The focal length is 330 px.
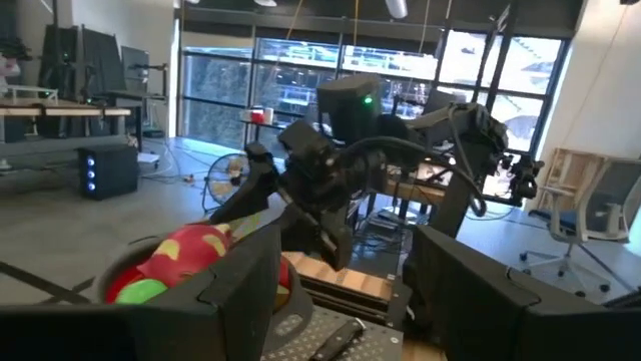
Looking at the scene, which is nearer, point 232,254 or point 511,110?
point 232,254

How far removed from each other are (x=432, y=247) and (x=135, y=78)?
15.001 feet

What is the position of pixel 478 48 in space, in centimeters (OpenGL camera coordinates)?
(191.1, 165.6, -395.2)

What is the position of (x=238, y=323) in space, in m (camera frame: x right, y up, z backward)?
(-0.017, -0.028, -0.065)

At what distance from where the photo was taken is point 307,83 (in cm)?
462.3

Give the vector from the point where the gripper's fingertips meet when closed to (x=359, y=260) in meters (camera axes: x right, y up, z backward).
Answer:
(0.261, -0.549, -2.306)

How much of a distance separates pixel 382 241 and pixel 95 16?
436.9cm

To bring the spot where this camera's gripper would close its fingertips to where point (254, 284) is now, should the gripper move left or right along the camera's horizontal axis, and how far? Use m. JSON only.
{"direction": "left", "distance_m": 0.026}

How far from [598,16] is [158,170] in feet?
16.82

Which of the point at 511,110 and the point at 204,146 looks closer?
the point at 511,110

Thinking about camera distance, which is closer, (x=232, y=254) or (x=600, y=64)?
(x=232, y=254)

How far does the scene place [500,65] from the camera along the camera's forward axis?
1573 mm

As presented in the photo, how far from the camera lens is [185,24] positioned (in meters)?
5.04

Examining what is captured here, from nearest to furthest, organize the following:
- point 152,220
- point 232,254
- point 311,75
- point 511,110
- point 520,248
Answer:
point 232,254 → point 152,220 → point 520,248 → point 511,110 → point 311,75

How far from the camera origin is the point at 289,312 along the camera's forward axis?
298mm

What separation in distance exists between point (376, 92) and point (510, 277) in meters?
0.30

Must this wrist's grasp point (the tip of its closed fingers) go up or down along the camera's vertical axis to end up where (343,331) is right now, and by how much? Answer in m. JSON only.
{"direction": "down", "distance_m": 0.155}

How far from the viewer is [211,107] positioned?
5.14 m

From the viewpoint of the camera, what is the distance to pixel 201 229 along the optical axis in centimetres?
35.1

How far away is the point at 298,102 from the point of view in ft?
15.44

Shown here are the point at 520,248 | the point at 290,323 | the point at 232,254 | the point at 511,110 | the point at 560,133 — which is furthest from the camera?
the point at 511,110

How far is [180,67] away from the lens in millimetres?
5180

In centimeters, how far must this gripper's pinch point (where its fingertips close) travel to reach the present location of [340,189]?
23.4

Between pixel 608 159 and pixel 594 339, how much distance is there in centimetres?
301.1

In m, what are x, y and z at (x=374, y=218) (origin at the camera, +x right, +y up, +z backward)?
(0.447, -0.298, -2.824)

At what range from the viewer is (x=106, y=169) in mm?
3032

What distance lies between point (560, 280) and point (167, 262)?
3.10m
